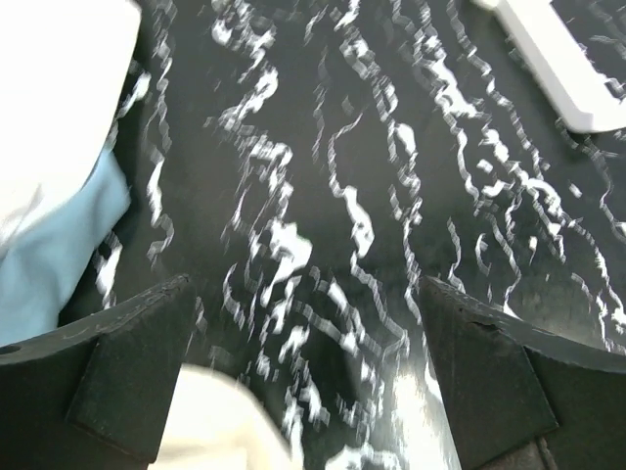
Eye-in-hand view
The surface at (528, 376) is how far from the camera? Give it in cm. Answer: 7.8 centimetres
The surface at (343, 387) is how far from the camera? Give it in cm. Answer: 23.4 centimetres
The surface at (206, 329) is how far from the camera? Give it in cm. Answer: 24.6 centimetres
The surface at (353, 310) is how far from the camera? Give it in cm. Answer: 25.2 centimetres
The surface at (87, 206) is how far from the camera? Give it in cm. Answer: 24.5 centimetres
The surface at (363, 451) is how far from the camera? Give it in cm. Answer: 22.1 centimetres
